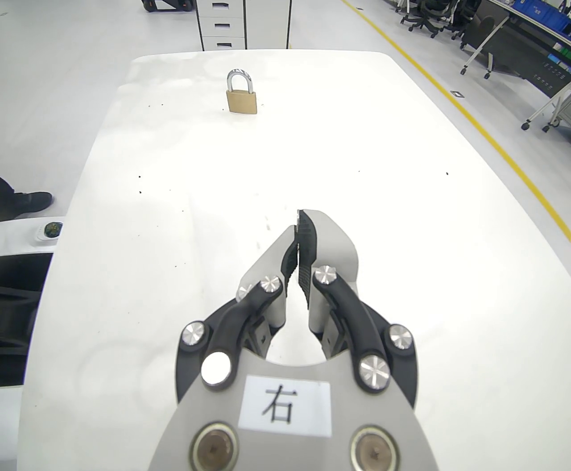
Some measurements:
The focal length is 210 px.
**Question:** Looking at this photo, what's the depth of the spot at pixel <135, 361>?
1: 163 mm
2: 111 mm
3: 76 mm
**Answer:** 1

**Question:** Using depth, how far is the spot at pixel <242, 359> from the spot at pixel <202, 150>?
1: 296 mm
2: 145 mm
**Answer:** 1

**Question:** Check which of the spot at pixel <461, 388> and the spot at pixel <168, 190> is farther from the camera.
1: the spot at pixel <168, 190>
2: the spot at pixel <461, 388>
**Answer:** 1

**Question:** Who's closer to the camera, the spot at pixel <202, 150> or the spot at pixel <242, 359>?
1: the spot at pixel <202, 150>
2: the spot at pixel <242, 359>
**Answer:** 2

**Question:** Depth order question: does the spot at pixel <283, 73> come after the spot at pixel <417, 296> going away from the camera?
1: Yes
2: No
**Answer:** 1

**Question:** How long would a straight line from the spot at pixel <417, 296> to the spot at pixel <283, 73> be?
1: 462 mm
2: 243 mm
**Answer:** 1

